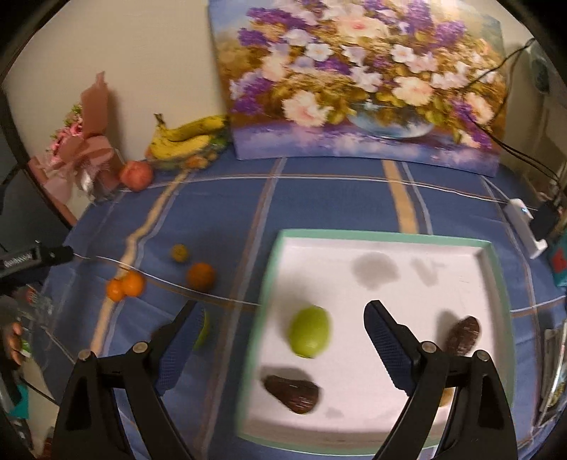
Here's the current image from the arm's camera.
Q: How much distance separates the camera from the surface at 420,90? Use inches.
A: 10.0in.
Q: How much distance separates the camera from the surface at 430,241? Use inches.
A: 8.8in.
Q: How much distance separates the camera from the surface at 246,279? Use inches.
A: 10.3in.
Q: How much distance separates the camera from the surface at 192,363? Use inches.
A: 8.0in.
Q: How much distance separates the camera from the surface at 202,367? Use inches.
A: 7.9in.
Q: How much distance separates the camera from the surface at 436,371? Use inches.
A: 2.0in.
